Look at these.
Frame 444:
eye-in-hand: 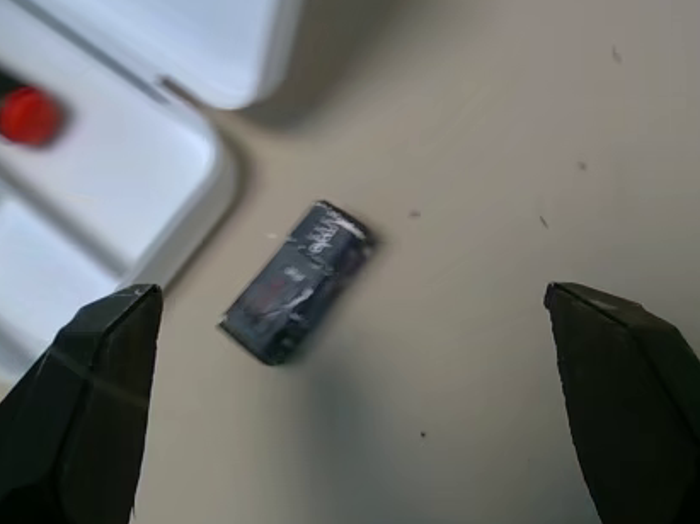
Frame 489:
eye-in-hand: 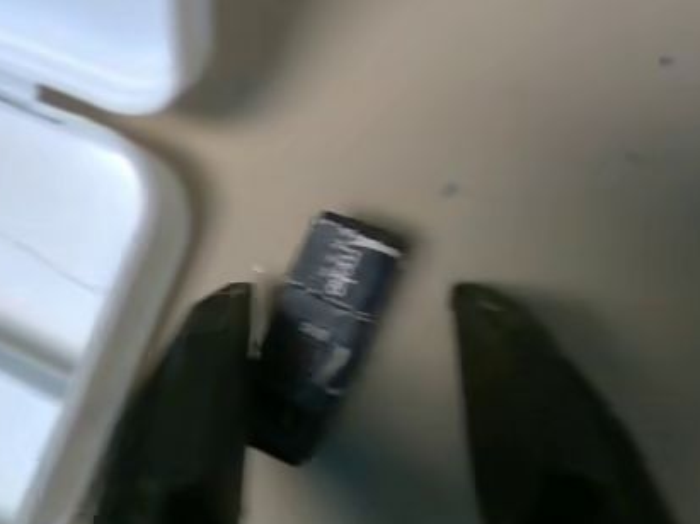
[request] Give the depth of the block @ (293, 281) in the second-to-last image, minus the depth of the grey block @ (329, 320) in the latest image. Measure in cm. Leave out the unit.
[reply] 5.6
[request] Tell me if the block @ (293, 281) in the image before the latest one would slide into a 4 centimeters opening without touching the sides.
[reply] Yes.
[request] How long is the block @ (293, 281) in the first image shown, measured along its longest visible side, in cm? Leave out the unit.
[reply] 4.3
